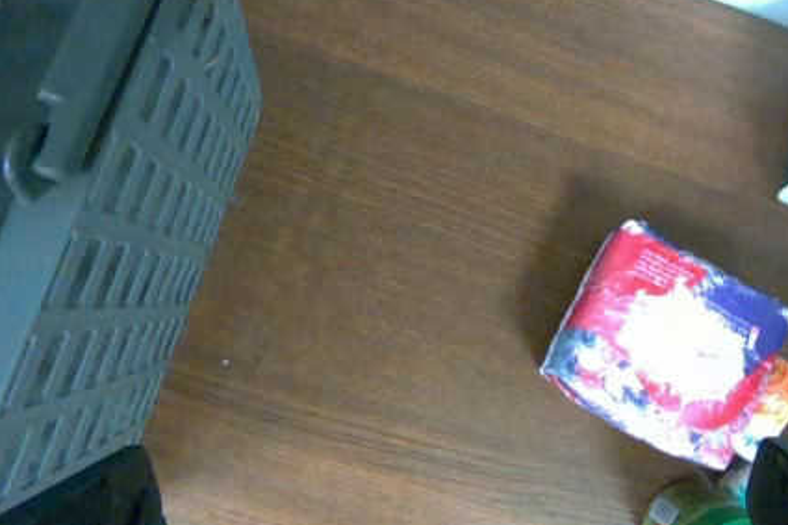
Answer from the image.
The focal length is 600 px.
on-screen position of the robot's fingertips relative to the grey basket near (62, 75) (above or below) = below
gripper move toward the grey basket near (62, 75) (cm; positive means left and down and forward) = (+11.8, -4.5, +11.4)
